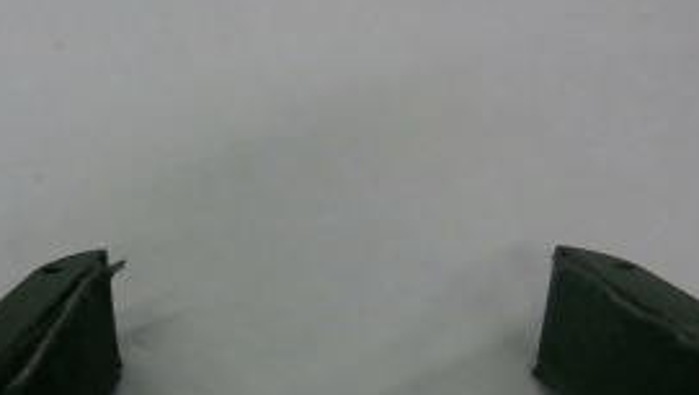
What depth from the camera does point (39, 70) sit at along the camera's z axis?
0.436 ft

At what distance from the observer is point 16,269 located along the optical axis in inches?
4.13

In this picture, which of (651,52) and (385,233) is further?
(651,52)

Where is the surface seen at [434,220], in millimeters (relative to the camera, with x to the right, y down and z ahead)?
(18, 5, 121)

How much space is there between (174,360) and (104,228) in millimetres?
33

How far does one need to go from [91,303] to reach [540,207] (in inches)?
3.67

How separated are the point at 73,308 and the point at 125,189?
0.051 metres

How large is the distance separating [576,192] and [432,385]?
0.184ft

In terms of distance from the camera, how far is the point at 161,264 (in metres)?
0.109

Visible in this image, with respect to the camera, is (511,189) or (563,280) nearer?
(563,280)

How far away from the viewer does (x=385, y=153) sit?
0.425 ft

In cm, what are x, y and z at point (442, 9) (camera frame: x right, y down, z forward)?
(2.4, -5.0, 15.8)

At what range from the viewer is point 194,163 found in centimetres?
12.3

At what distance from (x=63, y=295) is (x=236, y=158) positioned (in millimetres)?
60

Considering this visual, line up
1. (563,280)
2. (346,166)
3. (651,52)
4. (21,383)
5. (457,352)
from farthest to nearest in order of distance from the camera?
1. (651,52)
2. (346,166)
3. (457,352)
4. (563,280)
5. (21,383)

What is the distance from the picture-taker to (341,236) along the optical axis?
0.117 meters

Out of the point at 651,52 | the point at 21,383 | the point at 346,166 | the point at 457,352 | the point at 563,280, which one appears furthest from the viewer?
the point at 651,52

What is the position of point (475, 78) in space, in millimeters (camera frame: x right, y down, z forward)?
(30, -29, 145)

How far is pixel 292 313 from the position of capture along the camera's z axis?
0.106 meters

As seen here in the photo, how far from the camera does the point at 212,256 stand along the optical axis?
0.364ft

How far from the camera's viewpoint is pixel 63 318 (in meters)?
0.068

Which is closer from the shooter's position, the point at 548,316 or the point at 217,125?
the point at 548,316

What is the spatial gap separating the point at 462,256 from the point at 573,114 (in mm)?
50
